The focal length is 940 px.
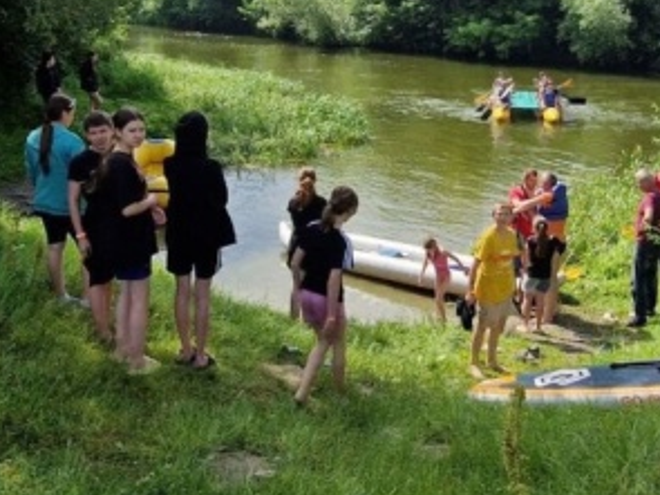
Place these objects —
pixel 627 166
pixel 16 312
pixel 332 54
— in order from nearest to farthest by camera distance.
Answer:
1. pixel 16 312
2. pixel 627 166
3. pixel 332 54

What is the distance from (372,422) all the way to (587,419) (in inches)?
49.3

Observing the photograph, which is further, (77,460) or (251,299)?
(251,299)

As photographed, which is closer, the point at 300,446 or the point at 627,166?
the point at 300,446

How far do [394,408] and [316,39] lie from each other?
51.9m

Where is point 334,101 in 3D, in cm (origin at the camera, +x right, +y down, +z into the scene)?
(14, -394, 2528)

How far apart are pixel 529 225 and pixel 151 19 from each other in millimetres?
68113

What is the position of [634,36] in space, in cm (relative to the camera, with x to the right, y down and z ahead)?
(1516, -1047, 4530)

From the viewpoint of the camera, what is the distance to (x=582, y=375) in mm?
7090

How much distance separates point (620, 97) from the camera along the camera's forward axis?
112 feet

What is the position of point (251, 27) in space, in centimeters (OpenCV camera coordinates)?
(-570, -1610, 6870)

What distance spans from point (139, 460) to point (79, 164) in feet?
7.15

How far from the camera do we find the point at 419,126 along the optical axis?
25417 millimetres

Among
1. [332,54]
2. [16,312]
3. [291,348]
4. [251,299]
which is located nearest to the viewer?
[16,312]

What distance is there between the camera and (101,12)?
16538 millimetres

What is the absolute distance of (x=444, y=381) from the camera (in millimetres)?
7445

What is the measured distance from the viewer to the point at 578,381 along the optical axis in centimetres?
693

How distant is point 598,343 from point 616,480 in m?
5.38

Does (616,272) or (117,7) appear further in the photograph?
(117,7)

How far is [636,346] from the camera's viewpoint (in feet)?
29.1

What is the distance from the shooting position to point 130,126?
19.2 ft

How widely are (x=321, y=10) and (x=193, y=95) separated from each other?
34.0 metres

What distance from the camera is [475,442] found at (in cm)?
493
